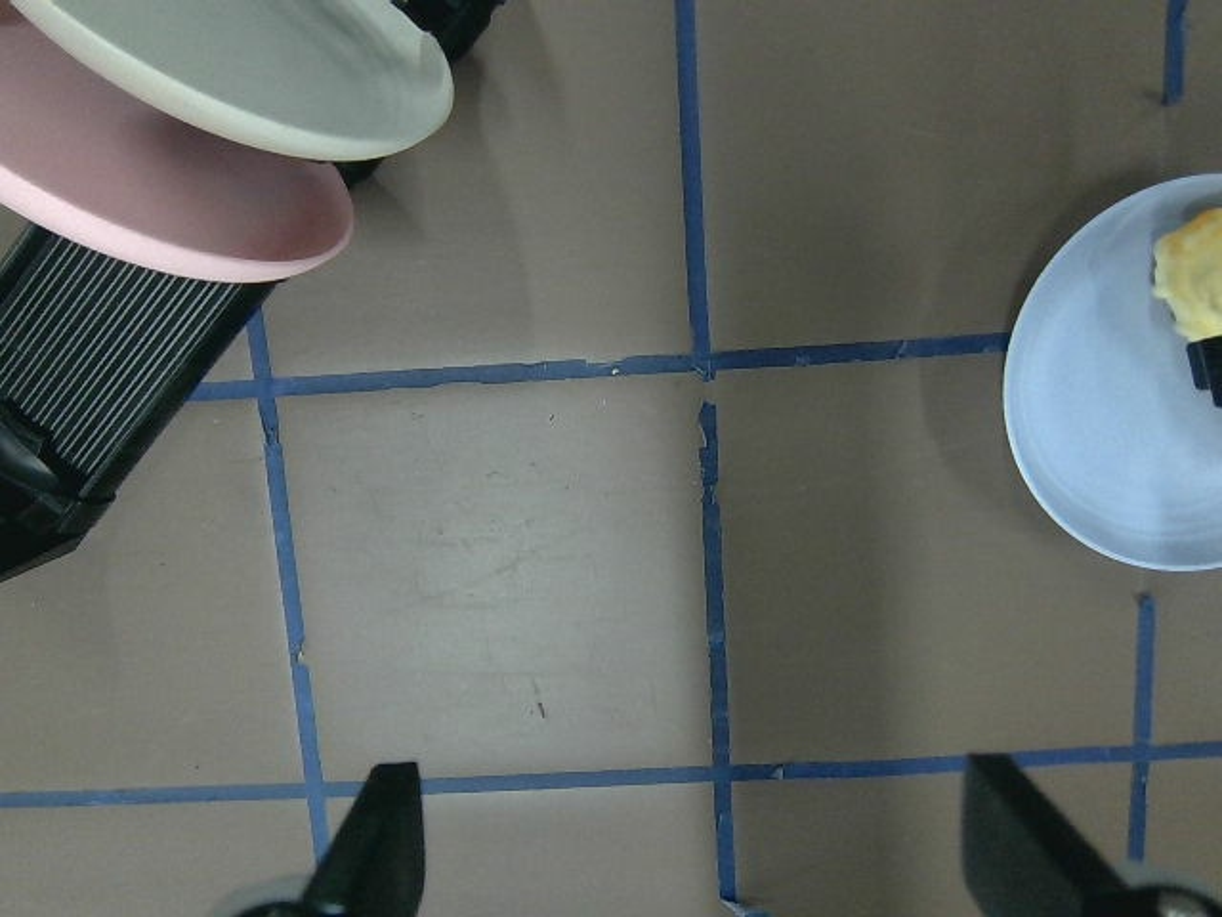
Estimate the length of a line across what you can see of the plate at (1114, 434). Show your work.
Real size ~ 17.9 cm
Edges: (1113, 207), (1113, 556)
Apparent size = 556 - 207 = 349 px
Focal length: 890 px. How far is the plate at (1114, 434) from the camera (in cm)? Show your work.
Depth = focal length * real size / apparent size = 890 * 17.9 / 349 = 45.6 cm
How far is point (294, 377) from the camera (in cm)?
48.6
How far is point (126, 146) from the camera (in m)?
0.325
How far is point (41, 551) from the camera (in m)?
0.470
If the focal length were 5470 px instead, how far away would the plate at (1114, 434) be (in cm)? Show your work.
Depth = focal length * real size / apparent size = 5470 * 17.9 / 349 = 280.6 cm
